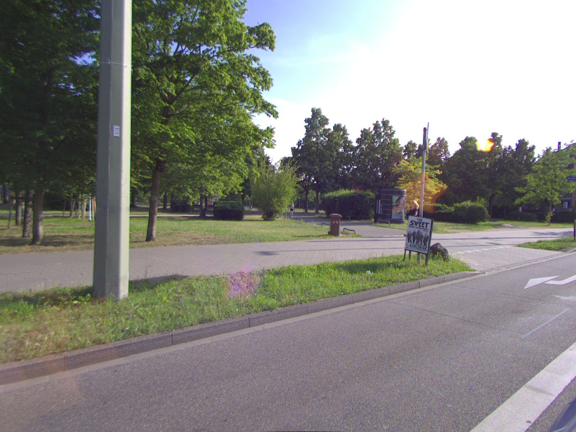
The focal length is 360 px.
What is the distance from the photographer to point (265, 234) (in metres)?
14.6

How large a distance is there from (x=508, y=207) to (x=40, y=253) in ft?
240

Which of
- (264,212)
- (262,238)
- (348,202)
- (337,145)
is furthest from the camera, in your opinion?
(337,145)

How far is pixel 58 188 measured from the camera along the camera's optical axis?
942 centimetres

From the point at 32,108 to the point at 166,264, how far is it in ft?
17.6

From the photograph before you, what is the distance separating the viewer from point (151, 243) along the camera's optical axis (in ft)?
34.2

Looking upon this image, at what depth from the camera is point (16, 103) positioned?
28.1 ft

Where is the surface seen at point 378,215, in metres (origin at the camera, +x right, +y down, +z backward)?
(7.29, -0.08, -28.42)

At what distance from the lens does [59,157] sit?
9440 millimetres

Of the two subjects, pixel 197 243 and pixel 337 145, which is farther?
pixel 337 145

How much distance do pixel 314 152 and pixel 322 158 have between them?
181 cm

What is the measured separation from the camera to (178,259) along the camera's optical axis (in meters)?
8.14

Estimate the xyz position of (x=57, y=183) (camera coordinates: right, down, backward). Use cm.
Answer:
(-608, -82, -975)

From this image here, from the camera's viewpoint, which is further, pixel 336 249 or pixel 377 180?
pixel 377 180

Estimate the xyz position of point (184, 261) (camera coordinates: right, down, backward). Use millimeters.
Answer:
(-2232, 960, -7898)

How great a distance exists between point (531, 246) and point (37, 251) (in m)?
17.0

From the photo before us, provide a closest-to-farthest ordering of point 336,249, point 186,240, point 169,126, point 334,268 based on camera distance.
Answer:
point 334,268 < point 169,126 < point 336,249 < point 186,240

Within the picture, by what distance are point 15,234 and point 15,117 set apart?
18.3 feet

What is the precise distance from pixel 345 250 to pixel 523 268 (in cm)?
480

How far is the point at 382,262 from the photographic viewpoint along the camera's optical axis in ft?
28.6

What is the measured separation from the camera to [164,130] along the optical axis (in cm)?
922

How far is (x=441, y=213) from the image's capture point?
3914 centimetres

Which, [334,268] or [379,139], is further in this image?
[379,139]
